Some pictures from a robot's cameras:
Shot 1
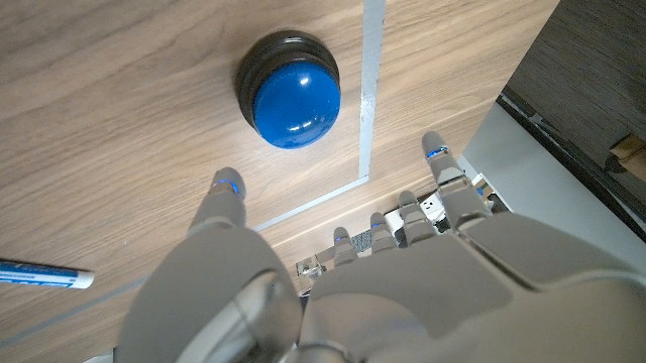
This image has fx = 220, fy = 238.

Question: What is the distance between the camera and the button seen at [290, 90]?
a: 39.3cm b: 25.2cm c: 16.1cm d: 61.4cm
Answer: c: 16.1cm

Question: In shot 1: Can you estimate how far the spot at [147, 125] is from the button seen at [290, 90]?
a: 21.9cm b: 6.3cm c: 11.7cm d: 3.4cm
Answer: c: 11.7cm

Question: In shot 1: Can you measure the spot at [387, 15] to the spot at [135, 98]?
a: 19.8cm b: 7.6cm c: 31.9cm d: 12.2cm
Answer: a: 19.8cm

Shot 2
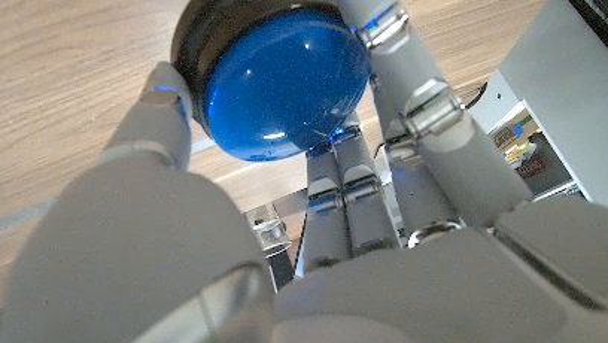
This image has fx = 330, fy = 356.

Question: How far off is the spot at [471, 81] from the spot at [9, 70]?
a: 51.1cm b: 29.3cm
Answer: a: 51.1cm

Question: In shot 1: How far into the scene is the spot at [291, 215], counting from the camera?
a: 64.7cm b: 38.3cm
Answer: b: 38.3cm

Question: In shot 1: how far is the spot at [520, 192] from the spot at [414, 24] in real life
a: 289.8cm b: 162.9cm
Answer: b: 162.9cm

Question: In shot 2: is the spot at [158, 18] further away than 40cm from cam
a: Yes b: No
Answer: b: No

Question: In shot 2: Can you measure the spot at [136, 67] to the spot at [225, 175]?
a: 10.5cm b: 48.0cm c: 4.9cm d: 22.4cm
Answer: d: 22.4cm

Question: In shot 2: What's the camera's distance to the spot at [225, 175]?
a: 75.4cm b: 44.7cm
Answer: b: 44.7cm

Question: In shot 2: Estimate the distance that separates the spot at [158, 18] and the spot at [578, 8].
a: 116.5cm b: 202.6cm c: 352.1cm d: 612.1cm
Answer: b: 202.6cm

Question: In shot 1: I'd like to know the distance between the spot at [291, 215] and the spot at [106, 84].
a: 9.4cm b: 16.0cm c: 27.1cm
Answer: c: 27.1cm

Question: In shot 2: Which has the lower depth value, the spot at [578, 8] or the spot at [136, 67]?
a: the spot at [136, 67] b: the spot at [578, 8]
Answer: a: the spot at [136, 67]

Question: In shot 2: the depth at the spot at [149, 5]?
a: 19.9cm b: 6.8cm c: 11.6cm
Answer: a: 19.9cm

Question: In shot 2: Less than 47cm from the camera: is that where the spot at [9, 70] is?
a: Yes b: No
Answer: a: Yes

